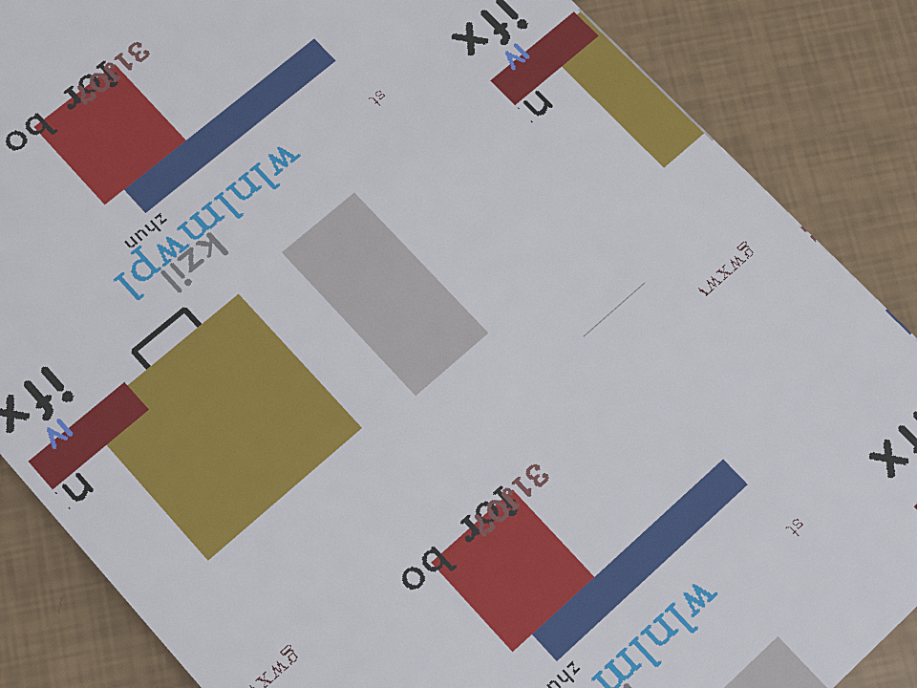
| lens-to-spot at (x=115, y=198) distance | 0.429 m |
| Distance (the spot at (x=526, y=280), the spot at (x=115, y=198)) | 0.096 m |
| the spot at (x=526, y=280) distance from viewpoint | 0.425 m |
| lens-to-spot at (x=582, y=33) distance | 0.444 m |
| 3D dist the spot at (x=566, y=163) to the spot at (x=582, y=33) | 0.034 m |
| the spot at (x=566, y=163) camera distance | 0.434 m |
